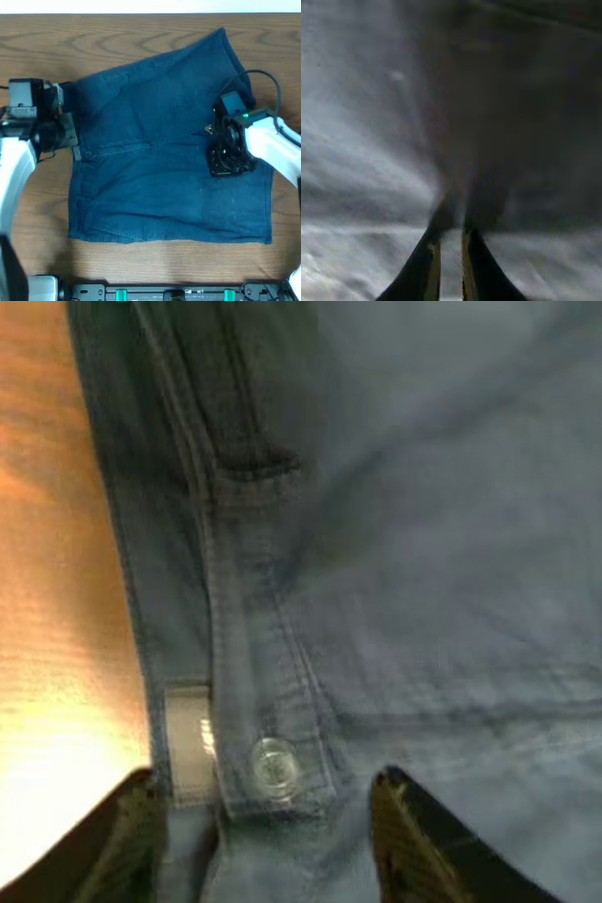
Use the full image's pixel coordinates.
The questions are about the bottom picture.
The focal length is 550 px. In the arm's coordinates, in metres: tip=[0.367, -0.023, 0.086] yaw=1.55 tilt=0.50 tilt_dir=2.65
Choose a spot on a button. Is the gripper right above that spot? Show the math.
Button: at (273, 764)
Where the gripper would land: (196, 696)
Error right in the image: about 0.028 m
Error up in the image: about -0.025 m
Image right, in the arm's axes = (cos(yaw), sin(yaw)) = (cos(1.55), sin(1.55)) = (0.021, 1.000)
Image up, in the arm's axes = (-sin(yaw), cos(yaw)) = (-1.000, 0.021)
Move = error right * image right + error up * image up = 0.028 * (0.021, 1.000) + (-0.025) * (-1.000, 0.021) = (0.026, 0.027) m
Goal = tip + move = (0.367, -0.023) + (0.026, 0.027) = (0.393, 0.004) m
Length of the move = sqrt(0.026^2 + 0.027^2) = 0.037 m
Lined up (within 0.02 m)? 0.037 >= 0.02, so no
